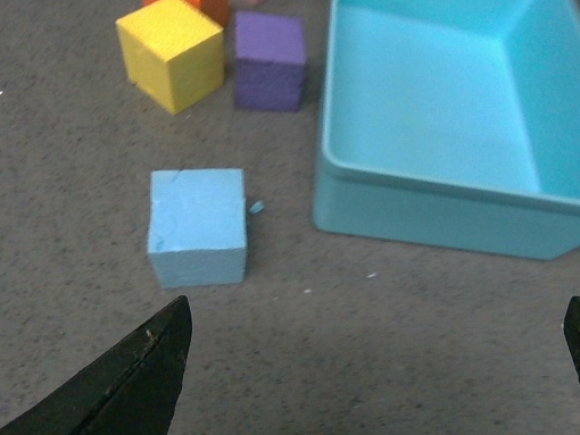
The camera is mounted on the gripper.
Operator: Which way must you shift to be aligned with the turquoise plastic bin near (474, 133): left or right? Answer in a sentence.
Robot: Relative to my fingers, the turquoise plastic bin near (474, 133) is on my right.
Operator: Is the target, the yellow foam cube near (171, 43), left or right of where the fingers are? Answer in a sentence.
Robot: In this image, the yellow foam cube near (171, 43) sits on the gripper's left.
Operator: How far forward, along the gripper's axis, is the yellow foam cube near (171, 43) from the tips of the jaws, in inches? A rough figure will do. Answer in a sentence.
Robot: Along the tool axis, the yellow foam cube near (171, 43) sits beyond the tool tip by 11 inches.
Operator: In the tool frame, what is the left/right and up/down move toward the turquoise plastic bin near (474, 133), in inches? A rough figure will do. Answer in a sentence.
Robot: Aligning the claw with the turquoise plastic bin near (474, 133) in the tool frame takes 5 inches right and 4 inches down.
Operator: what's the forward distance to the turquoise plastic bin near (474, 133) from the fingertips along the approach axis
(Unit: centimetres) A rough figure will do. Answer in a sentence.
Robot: The forward distance from the fingertips along the tool axis to the turquoise plastic bin near (474, 133) is 36 centimetres.
